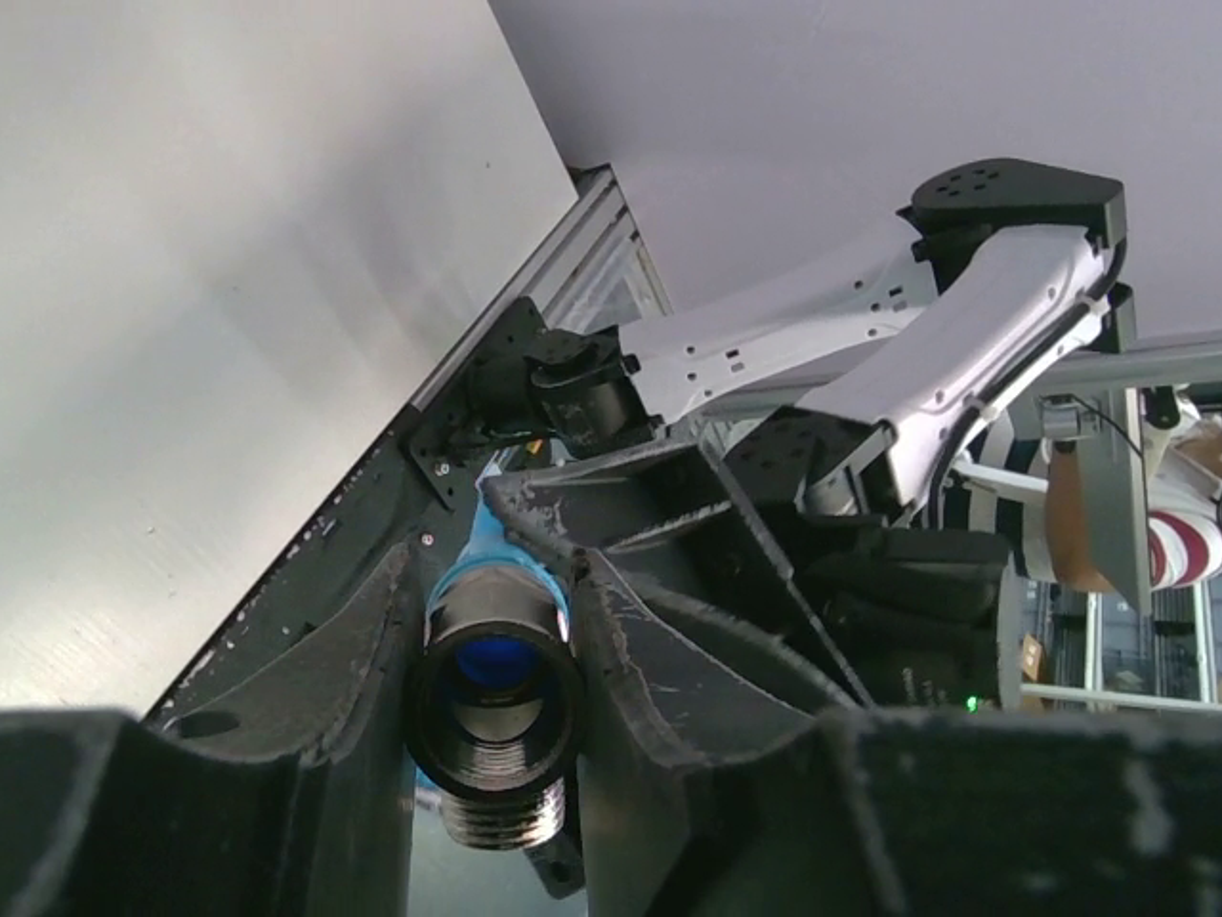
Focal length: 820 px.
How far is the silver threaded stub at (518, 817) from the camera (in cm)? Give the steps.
Real size ≈ 1.7 cm
Edges: (445, 826), (564, 812)
Size in pixels = √((564 − 445)² + (826 − 812)²) = 120 px
Distance from the camera = focal length × real size ÷ size in pixels = 820 × 1.7 ÷ 120 = 11.6 cm
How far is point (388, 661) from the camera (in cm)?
9.3
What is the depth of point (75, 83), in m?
0.43
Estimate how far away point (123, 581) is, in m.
0.44
